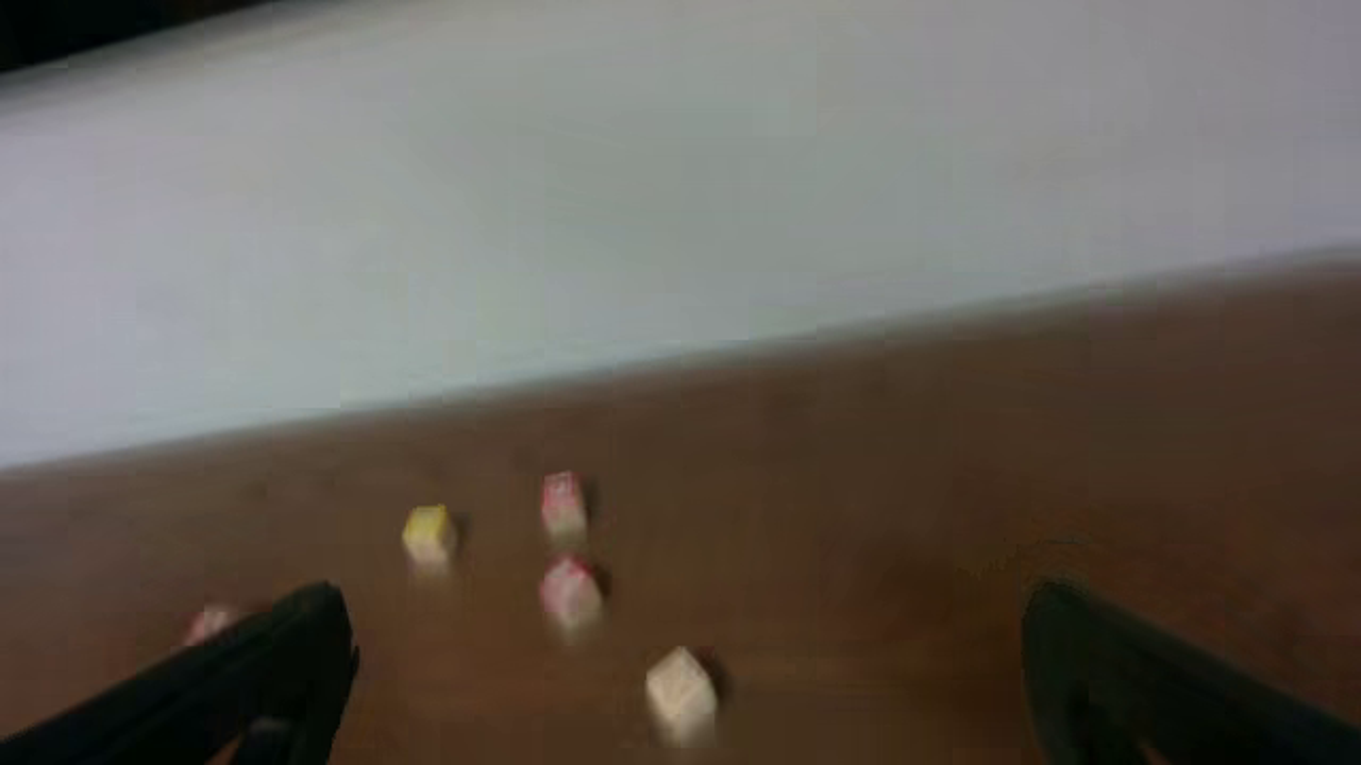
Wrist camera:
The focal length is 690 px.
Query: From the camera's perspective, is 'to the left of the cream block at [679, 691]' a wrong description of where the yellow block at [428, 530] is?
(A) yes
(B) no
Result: B
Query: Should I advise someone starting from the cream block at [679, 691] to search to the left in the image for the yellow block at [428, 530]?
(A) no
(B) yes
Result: B
